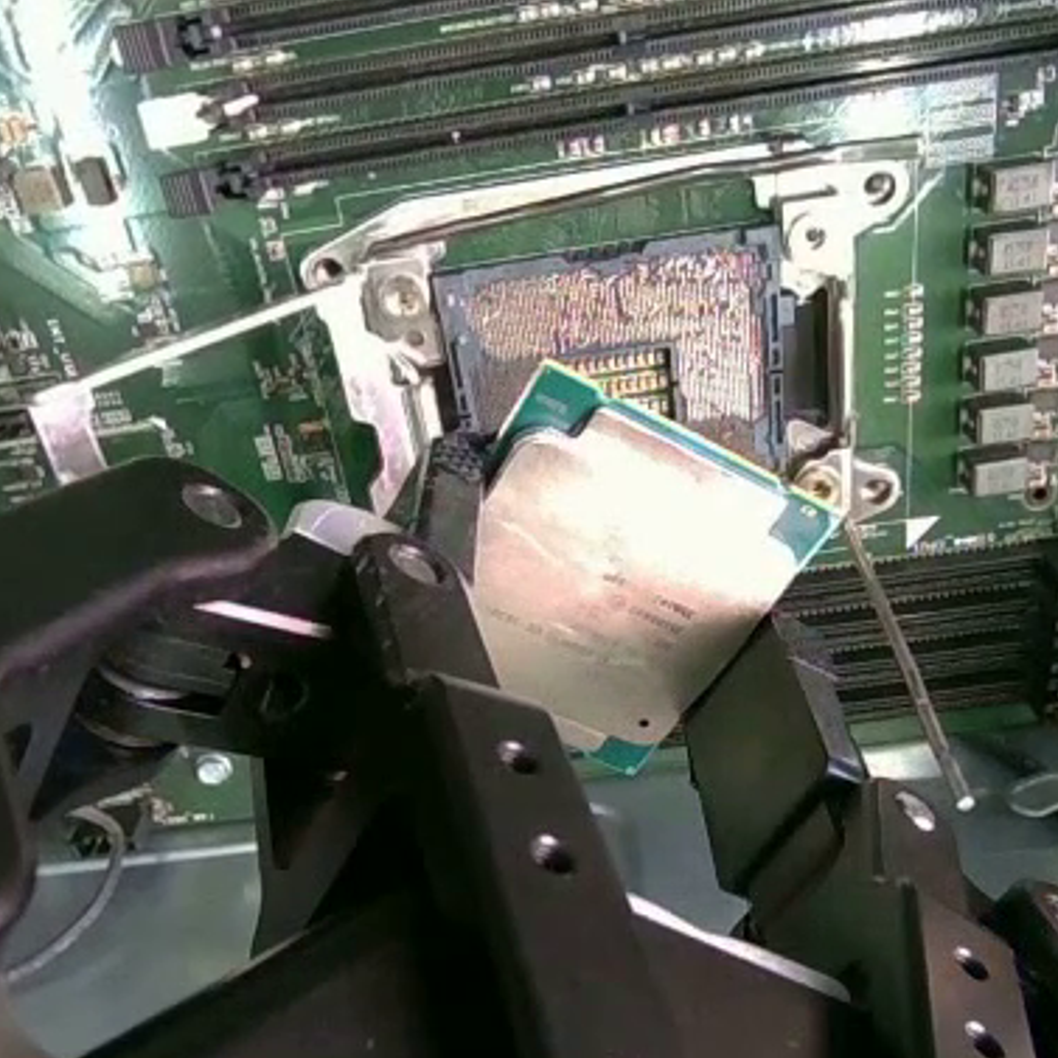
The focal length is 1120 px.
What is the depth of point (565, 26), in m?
0.170
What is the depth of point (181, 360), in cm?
20.0
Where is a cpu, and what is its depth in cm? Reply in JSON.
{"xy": [624, 568], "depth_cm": 14.9}
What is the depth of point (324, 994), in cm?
7.2
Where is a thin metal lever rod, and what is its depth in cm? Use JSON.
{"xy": [905, 660], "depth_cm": 22.4}
